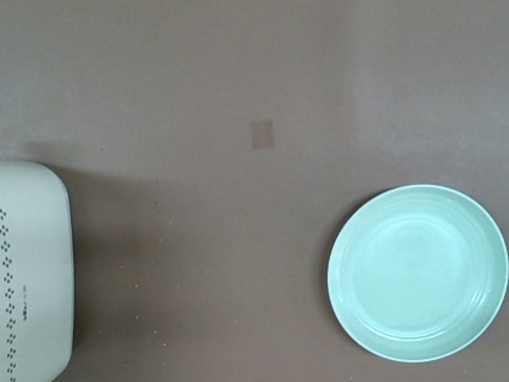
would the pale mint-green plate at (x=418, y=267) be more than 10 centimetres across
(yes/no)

Yes.

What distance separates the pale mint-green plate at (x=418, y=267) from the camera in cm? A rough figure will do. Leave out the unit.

53

